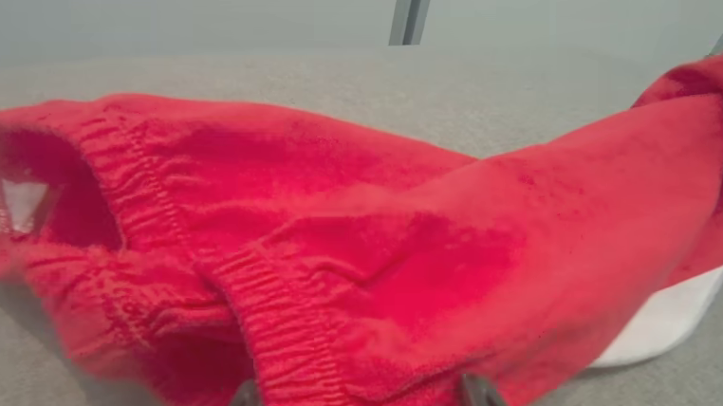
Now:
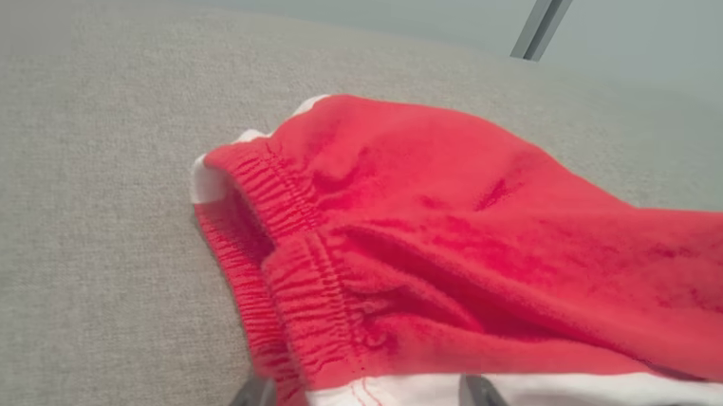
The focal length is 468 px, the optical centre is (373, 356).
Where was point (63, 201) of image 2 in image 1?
out of view
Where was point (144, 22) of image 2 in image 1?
out of view
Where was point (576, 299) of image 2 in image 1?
[397, 335]
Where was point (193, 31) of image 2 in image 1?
out of view
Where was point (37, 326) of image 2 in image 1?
out of view
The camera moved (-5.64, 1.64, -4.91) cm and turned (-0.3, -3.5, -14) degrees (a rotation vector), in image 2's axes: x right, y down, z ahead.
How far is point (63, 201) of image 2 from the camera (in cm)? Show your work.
In image 1: out of view, so can't triangulate
Estimated depth: about 16.8 cm
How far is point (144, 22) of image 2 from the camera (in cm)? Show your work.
In image 1: out of view, so can't triangulate
Estimated depth: about 27.2 cm
